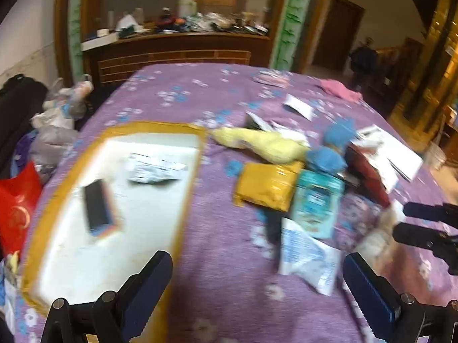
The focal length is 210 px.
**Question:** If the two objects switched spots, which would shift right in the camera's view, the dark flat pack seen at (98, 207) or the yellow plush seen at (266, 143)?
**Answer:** the dark flat pack

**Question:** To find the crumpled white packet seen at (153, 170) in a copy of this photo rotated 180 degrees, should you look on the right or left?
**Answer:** right

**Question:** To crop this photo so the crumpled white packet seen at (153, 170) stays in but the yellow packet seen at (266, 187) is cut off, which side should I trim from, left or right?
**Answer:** right

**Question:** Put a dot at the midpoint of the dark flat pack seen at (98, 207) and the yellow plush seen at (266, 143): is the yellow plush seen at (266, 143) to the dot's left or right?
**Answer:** right

